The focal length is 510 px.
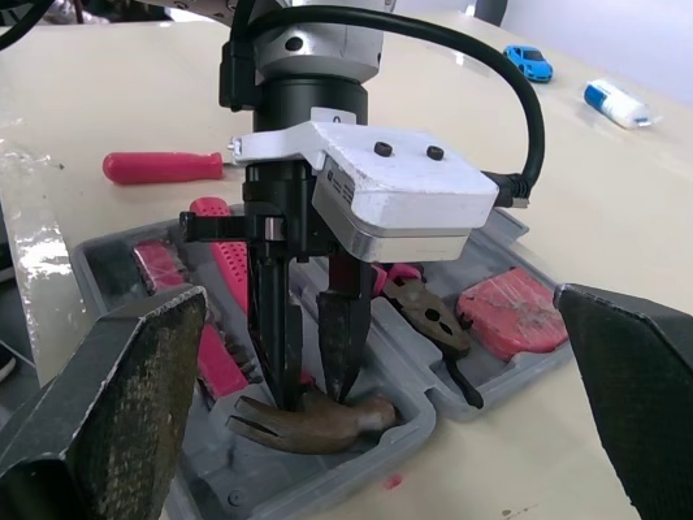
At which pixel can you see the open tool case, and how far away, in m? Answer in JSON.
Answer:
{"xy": [216, 512], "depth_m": 0.188}

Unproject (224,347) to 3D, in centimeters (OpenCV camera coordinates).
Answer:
(-5.9, 4.2, 24.2)

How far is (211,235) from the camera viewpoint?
20.4 centimetres

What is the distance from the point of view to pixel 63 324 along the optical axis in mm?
261

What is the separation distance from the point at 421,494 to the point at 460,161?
138 millimetres

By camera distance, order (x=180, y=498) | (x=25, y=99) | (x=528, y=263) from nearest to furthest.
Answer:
(x=180, y=498)
(x=528, y=263)
(x=25, y=99)

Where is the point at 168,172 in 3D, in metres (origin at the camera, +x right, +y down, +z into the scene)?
(-0.136, -0.066, 0.383)

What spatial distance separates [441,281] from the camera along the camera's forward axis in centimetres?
31.5

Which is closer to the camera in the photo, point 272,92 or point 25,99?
point 272,92

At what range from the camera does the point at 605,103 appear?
618 millimetres

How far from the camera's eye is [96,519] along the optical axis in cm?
5.7

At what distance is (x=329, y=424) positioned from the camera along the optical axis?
0.214 m

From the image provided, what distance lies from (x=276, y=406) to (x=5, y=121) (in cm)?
39.7

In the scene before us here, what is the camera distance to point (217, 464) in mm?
202

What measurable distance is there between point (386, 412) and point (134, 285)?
155mm

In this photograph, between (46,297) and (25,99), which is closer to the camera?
(46,297)

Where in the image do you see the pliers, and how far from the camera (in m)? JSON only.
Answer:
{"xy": [419, 312], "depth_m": 0.281}

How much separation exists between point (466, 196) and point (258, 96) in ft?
0.329

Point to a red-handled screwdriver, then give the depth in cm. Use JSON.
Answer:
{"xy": [163, 164], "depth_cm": 38.1}

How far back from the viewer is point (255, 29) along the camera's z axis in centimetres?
18.8
